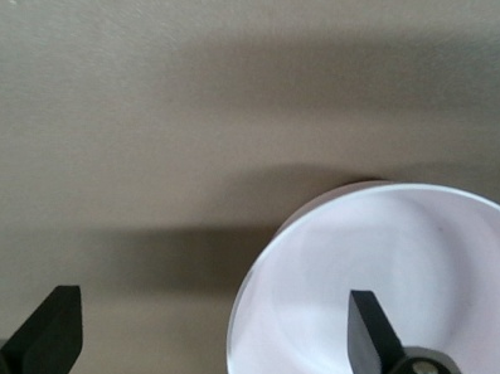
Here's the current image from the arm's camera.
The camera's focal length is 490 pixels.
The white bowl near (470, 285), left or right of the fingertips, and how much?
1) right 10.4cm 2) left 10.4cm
1
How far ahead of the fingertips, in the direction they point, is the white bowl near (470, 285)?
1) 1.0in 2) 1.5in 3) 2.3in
2
